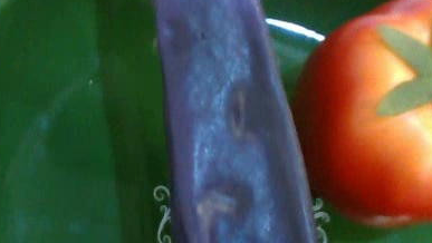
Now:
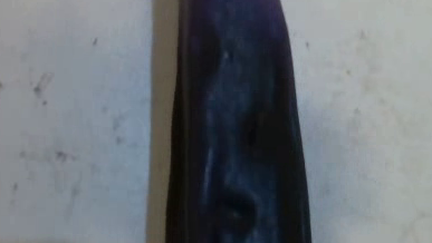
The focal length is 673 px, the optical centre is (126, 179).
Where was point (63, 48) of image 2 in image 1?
out of view
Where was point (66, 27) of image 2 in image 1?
out of view
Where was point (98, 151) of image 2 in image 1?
out of view
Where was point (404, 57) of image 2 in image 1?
out of view
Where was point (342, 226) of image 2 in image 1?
out of view
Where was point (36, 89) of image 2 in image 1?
out of view
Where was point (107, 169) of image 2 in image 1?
out of view
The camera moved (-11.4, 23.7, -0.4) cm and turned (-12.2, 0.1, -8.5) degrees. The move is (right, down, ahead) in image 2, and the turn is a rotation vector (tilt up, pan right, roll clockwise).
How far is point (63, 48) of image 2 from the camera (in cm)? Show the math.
Match in image 1: out of view, so can't triangulate
Estimated depth ≈ 21.9 cm
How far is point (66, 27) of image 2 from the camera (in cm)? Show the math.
Match in image 1: out of view, so can't triangulate
Estimated depth ≈ 22.0 cm
